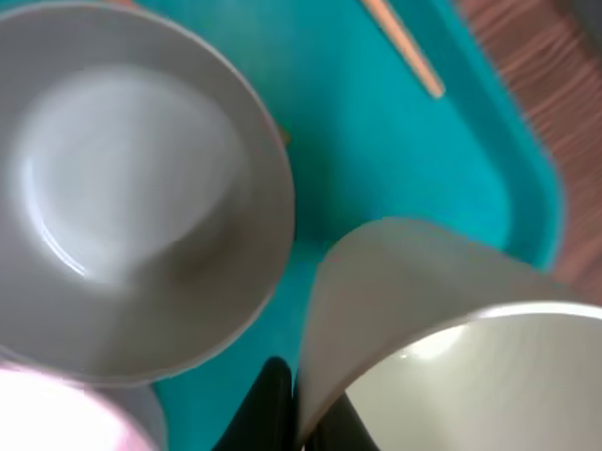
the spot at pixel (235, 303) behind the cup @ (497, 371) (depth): 3 centimetres.
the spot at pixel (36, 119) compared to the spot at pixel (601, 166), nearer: The spot at pixel (36, 119).
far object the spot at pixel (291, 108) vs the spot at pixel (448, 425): The spot at pixel (291, 108).
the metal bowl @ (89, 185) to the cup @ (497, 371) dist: 16 centimetres.
